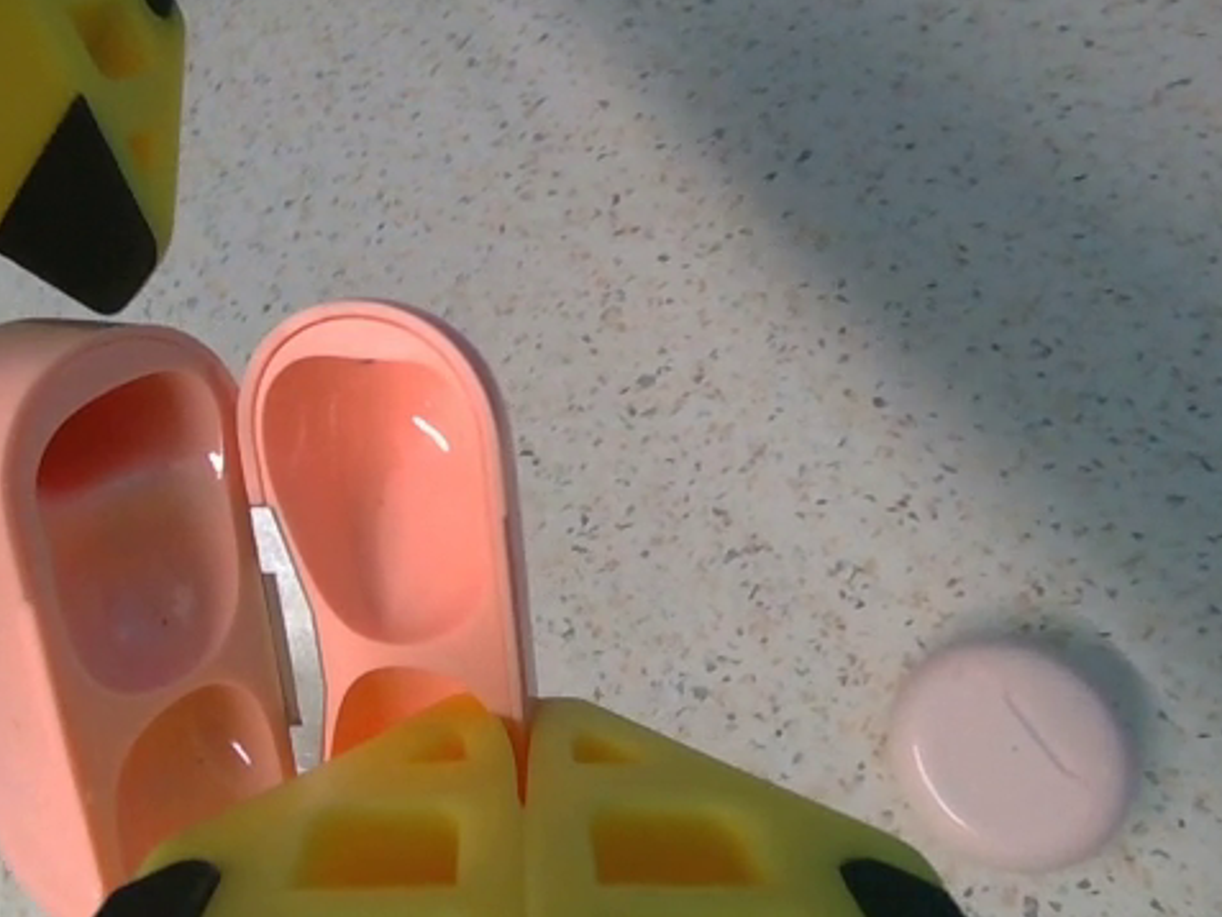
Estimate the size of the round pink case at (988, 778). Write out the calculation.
Real size ≈ 4.6 cm
Endpoints: (935, 832), (1085, 682)
Apparent size = √((1085 − 935)² + (832 − 682)²) = 212 px
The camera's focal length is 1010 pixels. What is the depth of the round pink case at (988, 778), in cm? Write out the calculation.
Distance = focal length × real size / apparent size = 1010 × 4.6 / 212 = 21.9 cm
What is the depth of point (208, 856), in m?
0.064
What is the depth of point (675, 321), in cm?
29.0
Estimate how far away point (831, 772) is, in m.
0.238
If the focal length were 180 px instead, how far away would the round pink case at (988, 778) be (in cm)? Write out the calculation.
Distance = focal length × real size / apparent size = 180 × 4.6 / 212 = 3.9 cm
